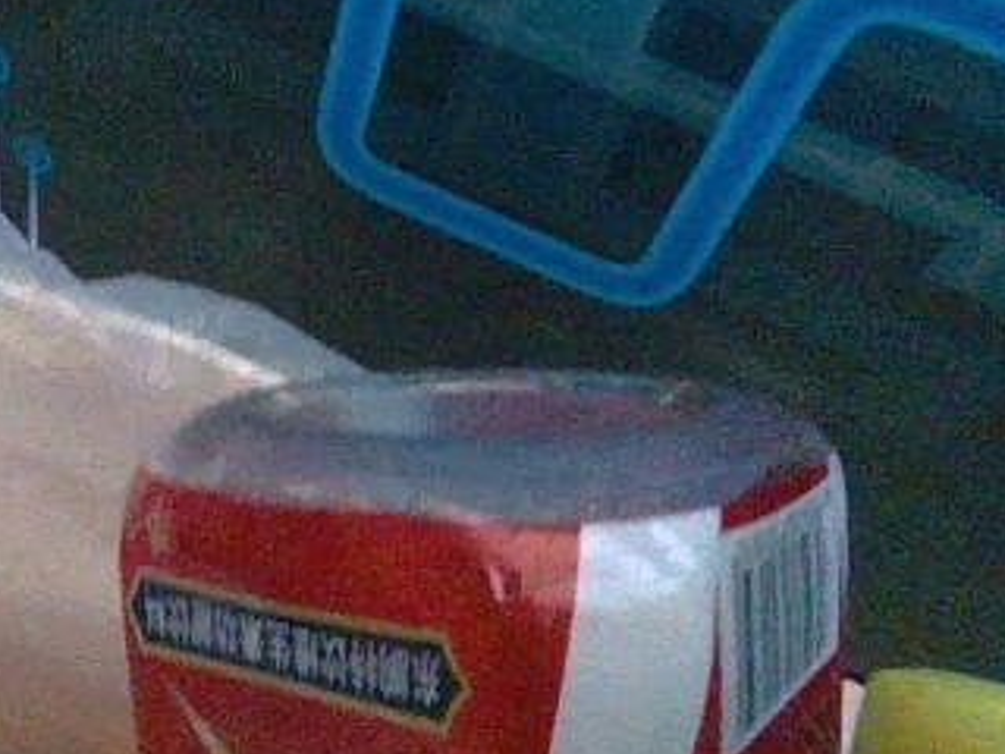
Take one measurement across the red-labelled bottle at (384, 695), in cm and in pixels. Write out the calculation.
Physical size ~ 5.2 cm
Opposite edges: (133, 695), (840, 695)
Size in pixels = 840 - 133 = 707 px
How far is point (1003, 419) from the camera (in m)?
0.38
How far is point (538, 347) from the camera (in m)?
0.44
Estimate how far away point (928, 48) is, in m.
0.31
